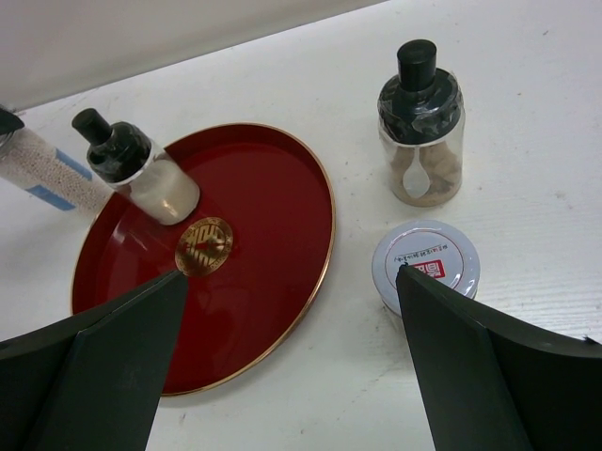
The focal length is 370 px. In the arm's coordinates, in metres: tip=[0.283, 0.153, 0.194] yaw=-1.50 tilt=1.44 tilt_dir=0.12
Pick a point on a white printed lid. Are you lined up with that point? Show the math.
White printed lid: pixel (425, 262)
Going straight down, the gripper lands at: (372, 364)
Offset right in the image ≈ 0.053 m
Offset up in the image ≈ 0.034 m
Image right, in the arm's axes = (cos(yaw), sin(yaw)) = (cos(-1.50), sin(-1.50)) = (0.071, -0.997)
Image up, in the arm's axes = (-sin(yaw), cos(yaw)) = (0.997, 0.071)
Move = offset right · image right + offset up · image up = 0.053 · (0.071, -0.997) + 0.034 · (0.997, 0.071) = (0.038, -0.050) m
Goal = tip + move = (0.283, 0.153) + (0.038, -0.050) = (0.321, 0.103) m
Length of the move = √(0.038² + (-0.050)²) = 0.063 m
Lined up (within 0.02 m)? 0.063 ≥ 0.02, so no
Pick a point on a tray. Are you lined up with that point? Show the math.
Tray: pixel (273, 216)
Going straight down, the gripper lands at: (372, 364)
Offset right in the image ≈ -0.085 m
Offset up in the image ≈ 0.151 m
Image right, in the arm's axes = (cos(yaw), sin(yaw)) = (cos(-1.50), sin(-1.50)) = (0.071, -0.997)
Image up, in the arm's axes = (-sin(yaw), cos(yaw)) = (0.997, 0.071)
Move = offset right · image right + offset up · image up = -0.085 · (0.071, -0.997) + 0.151 · (0.997, 0.071) = (0.145, 0.095) m
Goal = tip + move = (0.283, 0.153) + (0.145, 0.095) = (0.428, 0.248) m
Length of the move = √(0.145² + 0.095²) = 0.173 m
Lined up (within 0.02 m)? 0.173 ≥ 0.02, so no
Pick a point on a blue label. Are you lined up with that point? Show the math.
Blue label: pixel (51, 197)
Going straight down, the gripper lands at: (372, 364)
Offset right in the image ≈ -0.330 m
Offset up in the image ≈ 0.190 m
Image right, in the arm's axes = (cos(yaw), sin(yaw)) = (cos(-1.50), sin(-1.50)) = (0.071, -0.997)
Image up, in the arm's axes = (-sin(yaw), cos(yaw)) = (0.997, 0.071)
Move = offset right · image right + offset up · image up = -0.330 · (0.071, -0.997) + 0.190 · (0.997, 0.071) = (0.166, 0.343) m
Goal = tip + move = (0.283, 0.153) + (0.166, 0.343) = (0.449, 0.496) m
Length of the move = √(0.166² + 0.343²) = 0.381 m
Lined up (within 0.02 m)? 0.381 ≥ 0.02, so no
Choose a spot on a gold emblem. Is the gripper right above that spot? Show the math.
Gold emblem: pixel (204, 246)
Going straight down, the gripper lands at: (372, 364)
Offset right in the image ≈ -0.163 m
Offset up in the image ≈ 0.131 m
Image right, in the arm's axes = (cos(yaw), sin(yaw)) = (cos(-1.50), sin(-1.50)) = (0.071, -0.997)
Image up, in the arm's axes = (-sin(yaw), cos(yaw)) = (0.997, 0.071)
Move = offset right · image right + offset up · image up = -0.163 · (0.071, -0.997) + 0.131 · (0.997, 0.071) = (0.119, 0.172) m
Goal = tip + move = (0.283, 0.153) + (0.119, 0.172) = (0.402, 0.325) m
Length of the move = √(0.119² + 0.172²) = 0.209 m
Lined up (within 0.02 m)? 0.209 ≥ 0.02, so no
